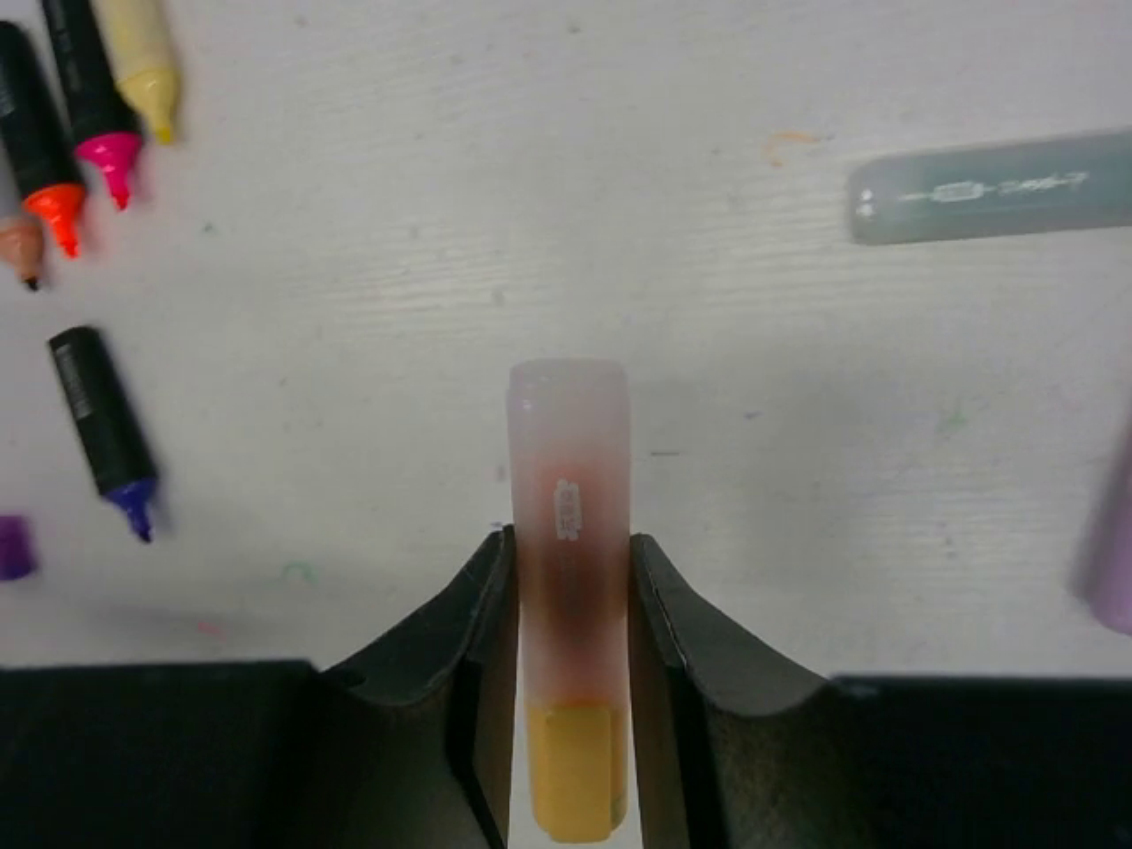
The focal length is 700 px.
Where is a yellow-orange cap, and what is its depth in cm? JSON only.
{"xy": [575, 770], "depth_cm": 15.3}
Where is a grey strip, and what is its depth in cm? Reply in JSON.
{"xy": [991, 186], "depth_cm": 19.4}
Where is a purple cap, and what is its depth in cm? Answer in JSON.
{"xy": [15, 545], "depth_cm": 33.4}
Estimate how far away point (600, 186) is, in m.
0.237
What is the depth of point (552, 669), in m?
0.145
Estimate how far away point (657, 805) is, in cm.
9.5
